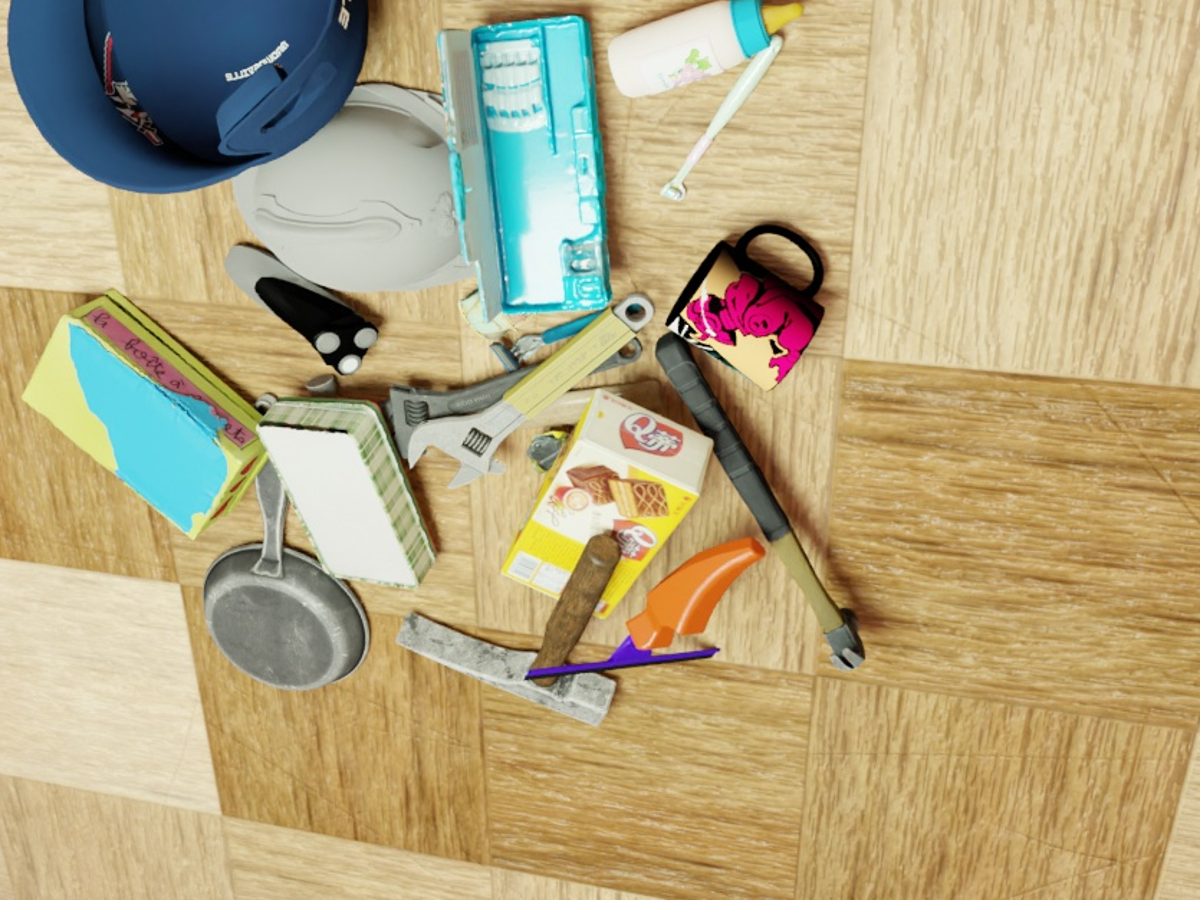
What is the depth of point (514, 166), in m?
0.955
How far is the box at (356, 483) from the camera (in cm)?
122.7
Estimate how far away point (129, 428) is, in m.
1.209
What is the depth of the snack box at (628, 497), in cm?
114.1
